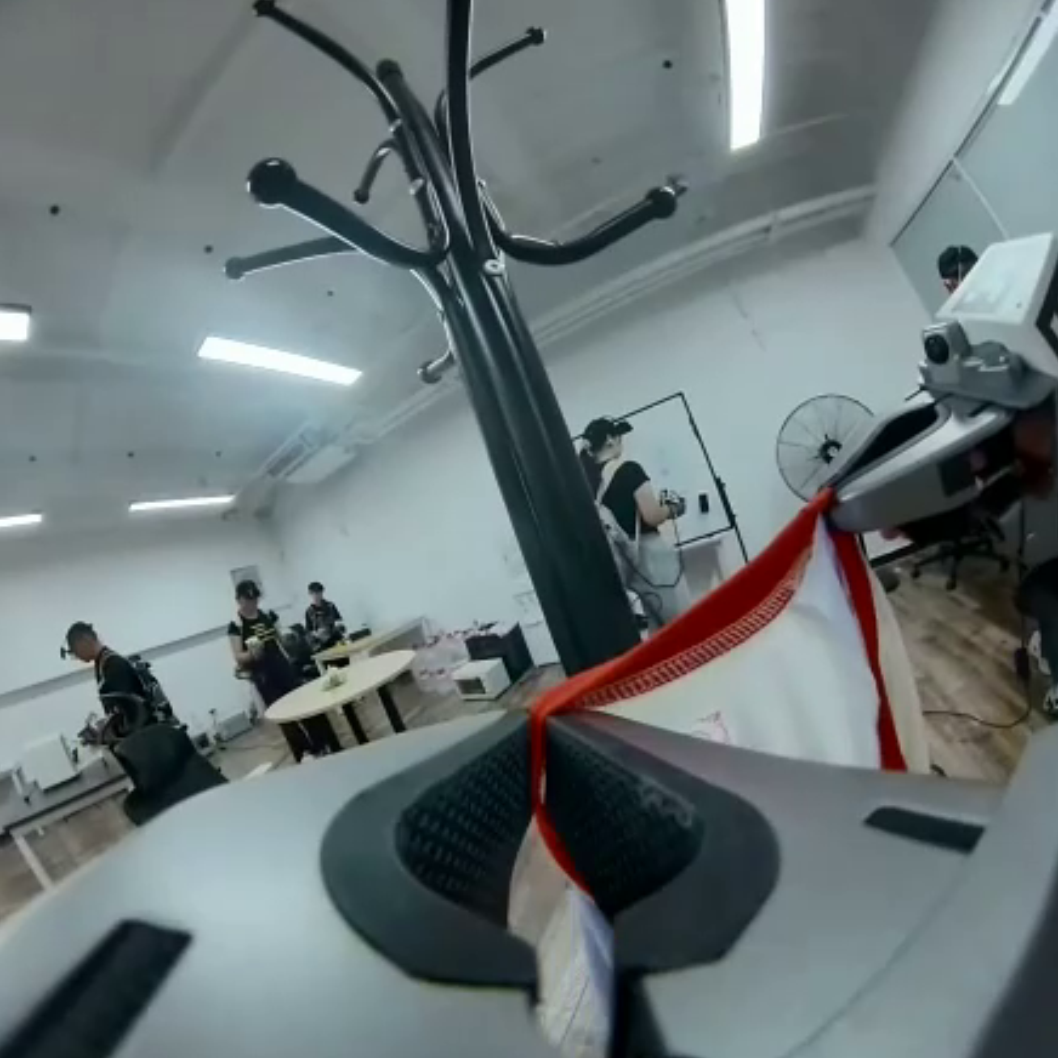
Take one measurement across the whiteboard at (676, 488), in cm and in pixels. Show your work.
Actual size: about 90.3 cm
Endpoints: (648, 405), (695, 540)
Apparent size = sqrt((695 - 648)^2 + (540 - 405)^2) = 143 px
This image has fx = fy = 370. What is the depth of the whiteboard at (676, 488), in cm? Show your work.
Distance = focal length * actual size / apparent size = 370 * 90.3 / 143 = 233.6 cm
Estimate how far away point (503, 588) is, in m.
3.610
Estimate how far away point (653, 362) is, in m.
2.898
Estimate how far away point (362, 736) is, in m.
2.267
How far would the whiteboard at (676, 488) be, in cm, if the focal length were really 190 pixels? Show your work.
Distance = focal length * actual size / apparent size = 190 * 90.3 / 143 = 120.0 cm
